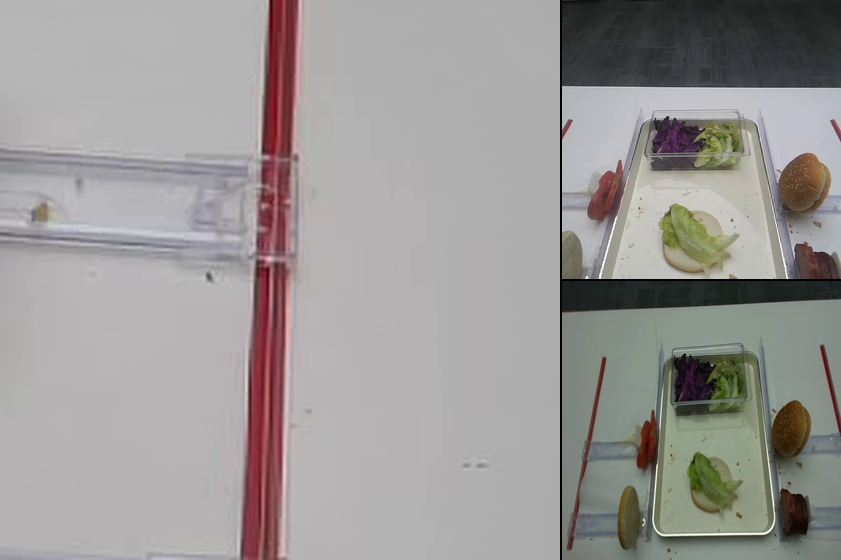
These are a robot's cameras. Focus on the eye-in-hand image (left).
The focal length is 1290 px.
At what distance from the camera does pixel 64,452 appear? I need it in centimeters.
approximately 35.8 centimeters

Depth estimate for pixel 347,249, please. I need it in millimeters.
approximately 400 millimeters

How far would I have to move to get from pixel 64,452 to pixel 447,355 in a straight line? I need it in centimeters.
approximately 11.4 centimeters

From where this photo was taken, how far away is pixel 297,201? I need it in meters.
approximately 0.407 meters

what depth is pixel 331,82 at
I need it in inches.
approximately 17.1 inches

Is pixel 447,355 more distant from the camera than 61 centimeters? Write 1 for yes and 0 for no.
0

